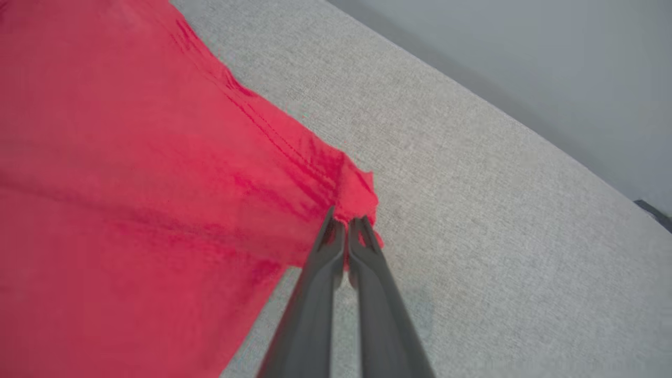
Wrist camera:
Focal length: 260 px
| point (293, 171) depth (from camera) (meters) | 0.175 |
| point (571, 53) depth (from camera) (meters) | 0.278 |
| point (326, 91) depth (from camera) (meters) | 0.201 |
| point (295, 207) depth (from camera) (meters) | 0.168 |
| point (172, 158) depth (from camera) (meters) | 0.166 |
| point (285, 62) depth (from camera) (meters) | 0.201 |
